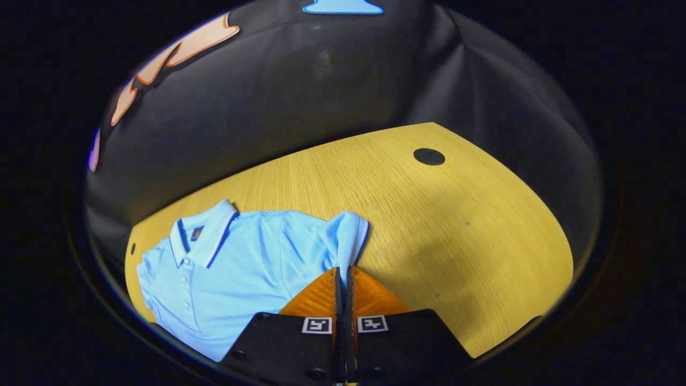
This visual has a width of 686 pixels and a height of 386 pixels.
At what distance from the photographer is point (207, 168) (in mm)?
270

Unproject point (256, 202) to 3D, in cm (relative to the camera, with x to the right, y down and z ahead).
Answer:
(-13.5, 0.9, 24.4)

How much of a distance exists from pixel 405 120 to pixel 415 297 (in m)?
0.431

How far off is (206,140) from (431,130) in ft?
1.616

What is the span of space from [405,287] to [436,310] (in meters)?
0.045

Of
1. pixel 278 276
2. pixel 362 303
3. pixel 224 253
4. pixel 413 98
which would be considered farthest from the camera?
pixel 413 98

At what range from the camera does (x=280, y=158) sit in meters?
0.323

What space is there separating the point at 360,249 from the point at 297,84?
0.303 m

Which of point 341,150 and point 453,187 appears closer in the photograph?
point 453,187

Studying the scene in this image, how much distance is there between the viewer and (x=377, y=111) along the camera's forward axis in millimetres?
332

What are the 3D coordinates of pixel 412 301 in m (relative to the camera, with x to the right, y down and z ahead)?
(0.064, 0.109, 0.122)

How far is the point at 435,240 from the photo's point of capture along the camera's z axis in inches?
6.39

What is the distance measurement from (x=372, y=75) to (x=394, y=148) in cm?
18.3

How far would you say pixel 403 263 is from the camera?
15.2 centimetres

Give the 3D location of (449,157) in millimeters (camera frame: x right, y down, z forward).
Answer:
(193, -82, 262)

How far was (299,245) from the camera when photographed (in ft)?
0.596

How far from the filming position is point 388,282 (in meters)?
0.141

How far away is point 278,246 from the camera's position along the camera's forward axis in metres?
0.182

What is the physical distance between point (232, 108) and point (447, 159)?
39.2cm

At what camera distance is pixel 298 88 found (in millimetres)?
234

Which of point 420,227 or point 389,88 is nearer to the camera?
point 420,227

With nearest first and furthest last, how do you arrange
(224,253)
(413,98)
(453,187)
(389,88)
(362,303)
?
(362,303), (224,253), (453,187), (389,88), (413,98)

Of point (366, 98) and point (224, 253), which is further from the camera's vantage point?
point (366, 98)
